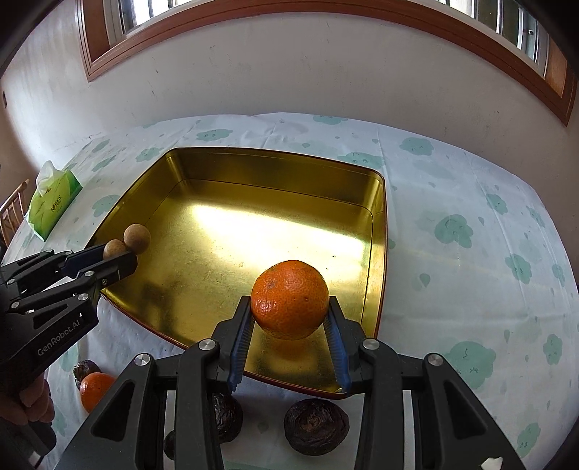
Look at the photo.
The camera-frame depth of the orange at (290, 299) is 9.5cm.
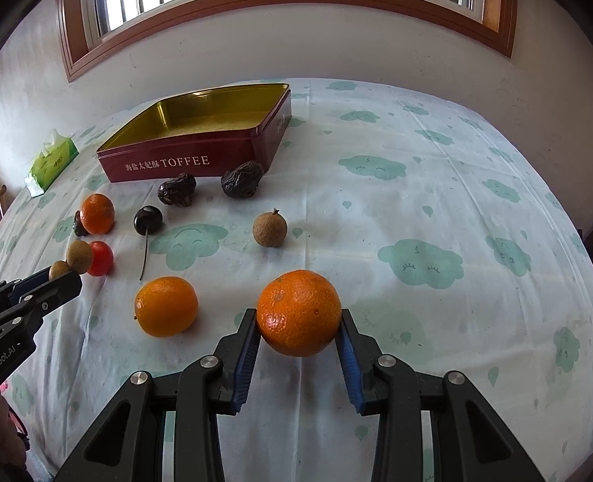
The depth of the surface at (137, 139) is 29.9cm.
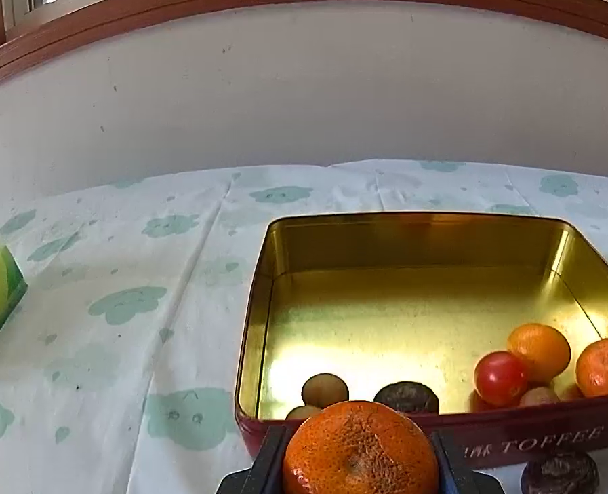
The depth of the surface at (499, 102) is 57.7cm.
